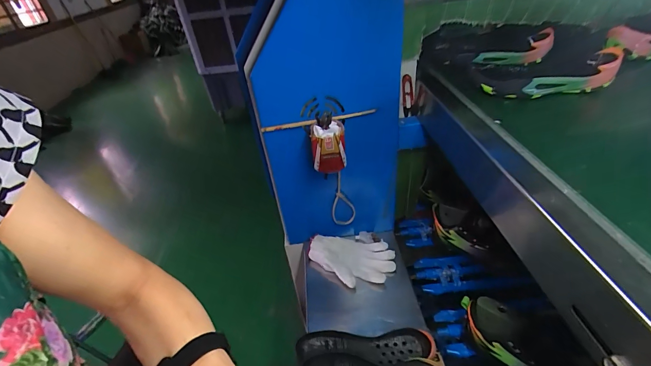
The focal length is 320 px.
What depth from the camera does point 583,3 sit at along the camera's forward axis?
0.578 m

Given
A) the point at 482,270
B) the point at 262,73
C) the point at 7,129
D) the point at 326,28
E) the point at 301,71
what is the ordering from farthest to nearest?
the point at 262,73, the point at 301,71, the point at 326,28, the point at 482,270, the point at 7,129

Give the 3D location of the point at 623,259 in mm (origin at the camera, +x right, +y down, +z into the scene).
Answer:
(248, 64, 267)

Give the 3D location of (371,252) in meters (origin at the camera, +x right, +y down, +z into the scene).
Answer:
(0.109, 0.166, 0.770)

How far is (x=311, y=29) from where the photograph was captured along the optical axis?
92.7 cm

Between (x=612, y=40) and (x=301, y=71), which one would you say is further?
(x=301, y=71)

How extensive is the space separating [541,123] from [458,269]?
0.374 meters

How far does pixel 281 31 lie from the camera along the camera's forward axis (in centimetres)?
107.5

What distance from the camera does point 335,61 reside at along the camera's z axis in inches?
38.77

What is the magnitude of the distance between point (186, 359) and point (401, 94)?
0.588m

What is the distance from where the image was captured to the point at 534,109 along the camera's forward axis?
549 mm

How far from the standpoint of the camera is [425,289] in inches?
28.84

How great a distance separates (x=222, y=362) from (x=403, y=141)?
55.5 cm

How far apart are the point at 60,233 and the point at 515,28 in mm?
778

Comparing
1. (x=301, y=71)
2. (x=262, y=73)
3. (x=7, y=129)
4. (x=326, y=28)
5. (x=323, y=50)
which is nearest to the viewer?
(x=7, y=129)

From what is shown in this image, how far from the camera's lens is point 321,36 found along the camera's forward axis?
90.9 cm

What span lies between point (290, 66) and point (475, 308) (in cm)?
97.9

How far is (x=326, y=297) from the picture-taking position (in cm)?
99.2

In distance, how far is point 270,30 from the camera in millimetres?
1134

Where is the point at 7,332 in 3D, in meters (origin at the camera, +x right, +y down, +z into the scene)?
(-0.169, 0.079, 0.170)

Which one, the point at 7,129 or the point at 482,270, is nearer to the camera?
the point at 7,129

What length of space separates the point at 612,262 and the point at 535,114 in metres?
0.361
